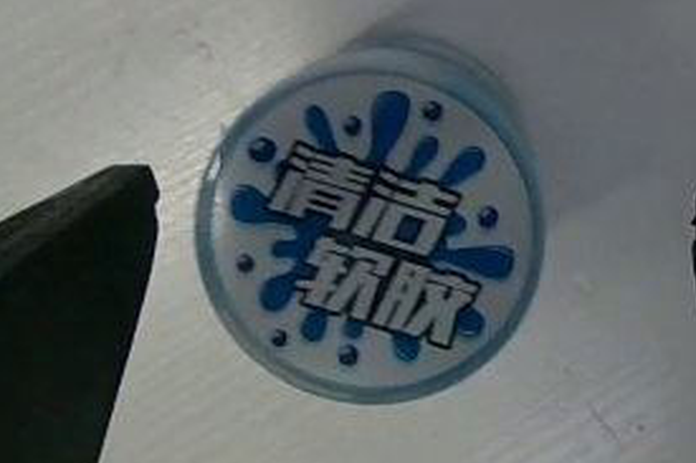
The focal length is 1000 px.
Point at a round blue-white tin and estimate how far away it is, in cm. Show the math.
Location: (370, 203)
Edges: (310, 67), (434, 391)
Size in pixels = √((434 − 310)² + (391 − 67)²) = 347 px
Real size ≈ 6.3 cm
Depth = focal length × real size ÷ size in pixels = 1000 × 6.3 ÷ 347 = 18.2 cm
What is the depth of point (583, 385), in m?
0.250
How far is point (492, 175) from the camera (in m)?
0.176
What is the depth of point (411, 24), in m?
0.242
